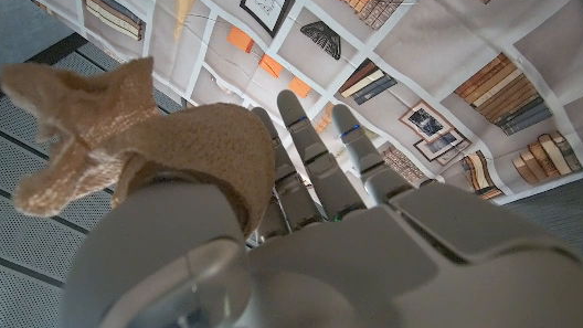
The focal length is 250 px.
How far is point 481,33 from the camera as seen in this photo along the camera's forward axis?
0.53 m

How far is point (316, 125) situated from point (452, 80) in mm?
343

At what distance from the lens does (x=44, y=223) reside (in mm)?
967

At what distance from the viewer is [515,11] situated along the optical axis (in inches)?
19.50

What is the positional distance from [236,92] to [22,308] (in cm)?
106.8

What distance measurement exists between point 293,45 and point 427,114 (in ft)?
1.25

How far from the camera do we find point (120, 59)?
0.73 m

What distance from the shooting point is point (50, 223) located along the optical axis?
0.98m

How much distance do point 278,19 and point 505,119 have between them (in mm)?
602

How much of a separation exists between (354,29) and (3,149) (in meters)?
1.48

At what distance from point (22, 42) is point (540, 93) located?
1978 mm

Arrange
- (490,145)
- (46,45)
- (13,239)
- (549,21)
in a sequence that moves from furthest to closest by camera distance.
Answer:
(46,45)
(13,239)
(490,145)
(549,21)

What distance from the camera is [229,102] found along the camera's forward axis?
763 millimetres

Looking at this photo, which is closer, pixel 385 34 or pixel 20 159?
pixel 385 34

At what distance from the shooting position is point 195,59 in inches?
27.09

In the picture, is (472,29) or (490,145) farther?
(490,145)

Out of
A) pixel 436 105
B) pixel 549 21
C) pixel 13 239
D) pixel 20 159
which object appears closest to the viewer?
pixel 549 21

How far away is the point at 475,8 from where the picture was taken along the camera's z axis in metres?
0.50

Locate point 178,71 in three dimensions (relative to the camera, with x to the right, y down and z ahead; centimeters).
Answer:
(-35.0, -26.2, 72.9)

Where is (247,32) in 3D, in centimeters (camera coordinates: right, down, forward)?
(-11.2, -30.5, 61.0)

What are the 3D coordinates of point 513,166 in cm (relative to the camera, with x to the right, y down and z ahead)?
(57.2, 0.5, 68.1)

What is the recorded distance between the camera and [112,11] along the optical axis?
645 millimetres

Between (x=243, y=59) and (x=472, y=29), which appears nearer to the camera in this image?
(x=472, y=29)
